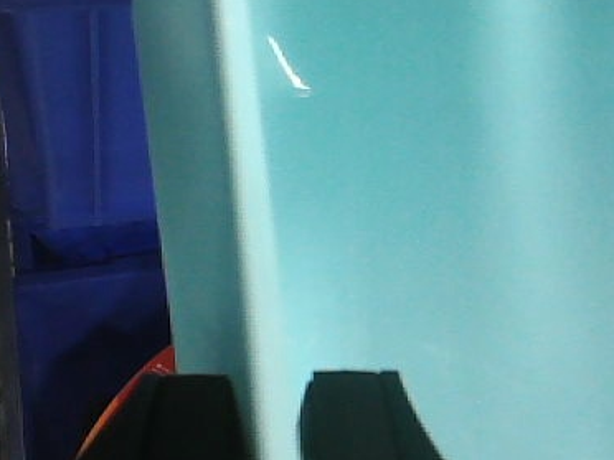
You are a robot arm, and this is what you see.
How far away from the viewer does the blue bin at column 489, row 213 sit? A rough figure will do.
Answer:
Around 23cm.
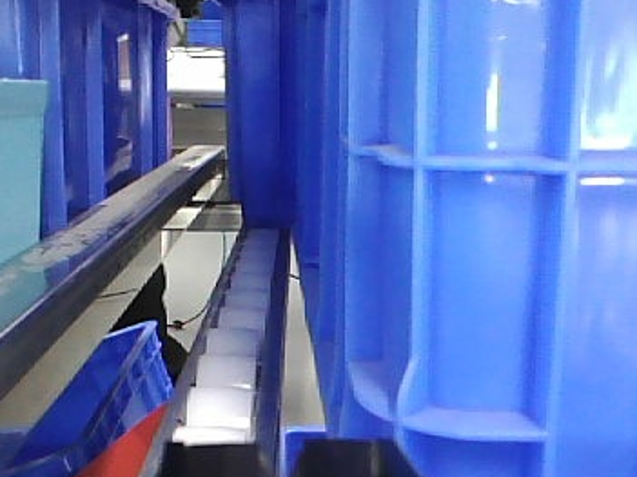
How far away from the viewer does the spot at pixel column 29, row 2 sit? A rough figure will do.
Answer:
Around 47cm.
